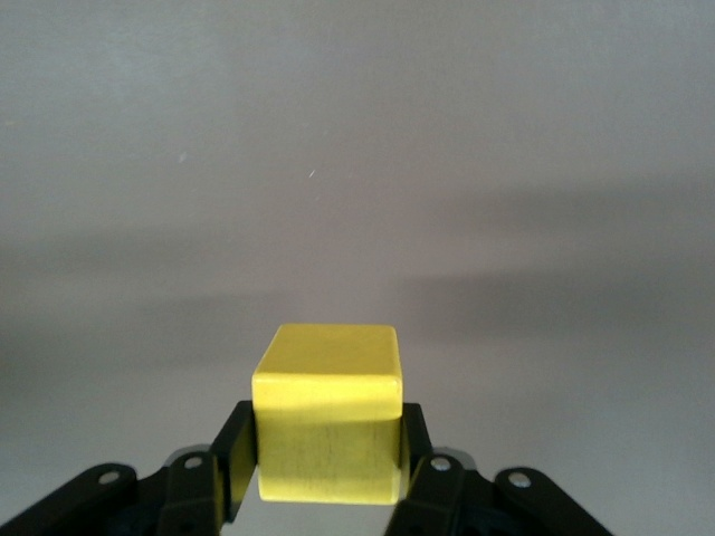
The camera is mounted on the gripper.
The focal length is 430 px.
The block at x=326, y=412: less than 0.085 m from camera?
A: Yes
B: No

B: No

The spot at x=612, y=28: less than 0.18 m from camera?
A: Yes
B: No

B: No

The spot at x=102, y=189: less than 0.22 m from camera?
A: No
B: Yes

A: No

The spot at x=632, y=185: less than 0.6 m from camera?
A: Yes
B: No

A: Yes

The spot at x=377, y=134: less than 0.7 m from camera?
A: No
B: Yes

B: Yes

The spot at x=564, y=195: less than 0.4 m from camera?
A: Yes
B: No

A: Yes

How far is the spot at x=287, y=431 from me, looking through this camera?
A: 0.066 m
B: 0.031 m
C: 0.143 m
D: 0.014 m

C: 0.143 m

